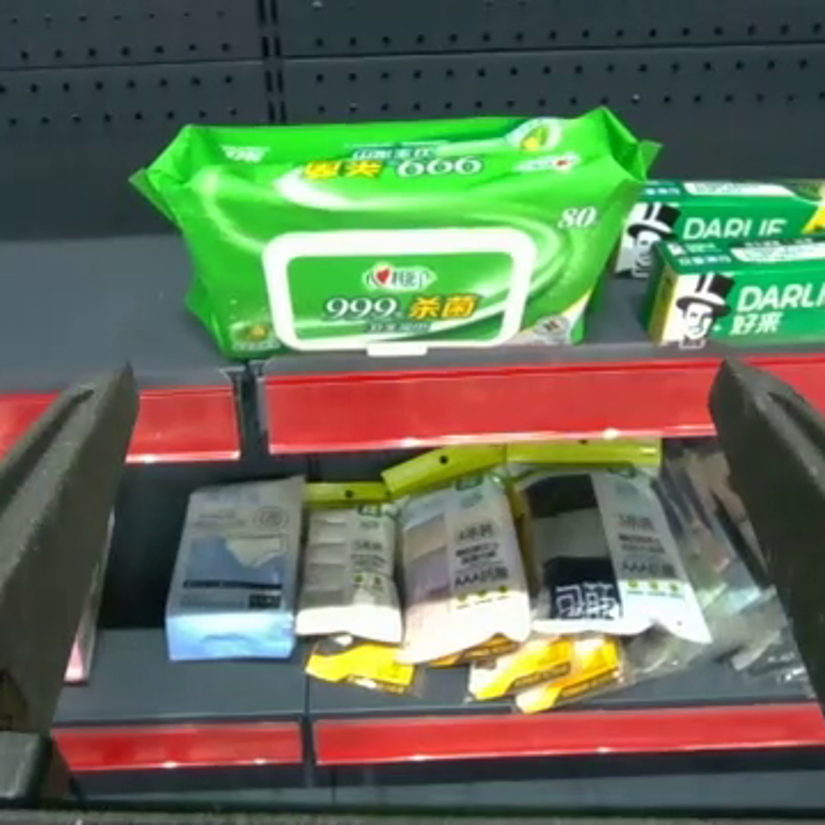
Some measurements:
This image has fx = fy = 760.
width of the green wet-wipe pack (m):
0.102
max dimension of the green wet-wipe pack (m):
0.184
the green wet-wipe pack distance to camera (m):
0.310
